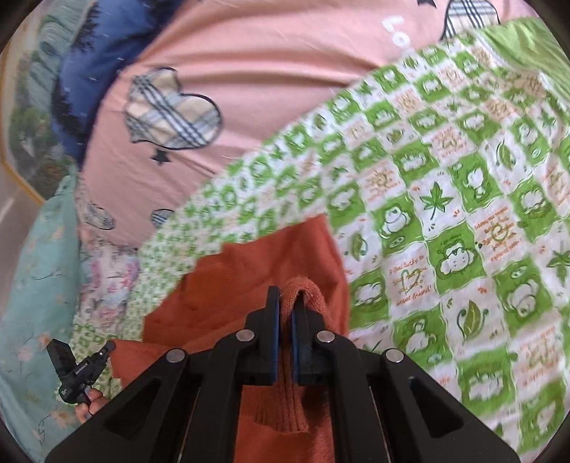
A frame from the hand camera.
Estimate how far from the lens the orange garment located at (256, 270) is.
Along the camera's viewing axis, the orange garment located at (256, 270) is 267 mm out.
Please determine how far apart the orange garment located at (256, 270) and the surface at (272, 93) are.
Taking depth into account, the orange garment located at (256, 270) and the surface at (272, 93) are 264 mm apart.
please estimate depth for the surface at (433, 308)
The surface at (433, 308) appears at a camera distance of 123 mm.
Am I right that the surface at (233, 280) is closer to the camera than the surface at (319, 223), or not?
No
Any idea how far the surface at (458, 125) is from the surface at (233, 280)?
The distance of the surface at (458, 125) from the surface at (233, 280) is about 324 mm.
depth of the surface at (290, 122)
The range from the camera to the surface at (290, 122) is 325 mm.
checking depth order, the surface at (431, 261) or the surface at (272, 93) nearer the camera?
Of the two, the surface at (431, 261) and the surface at (272, 93), the one nearest the camera is the surface at (431, 261).
Estimate depth: the surface at (458, 125).
The distance between the lens and the surface at (458, 125) is 151 mm.
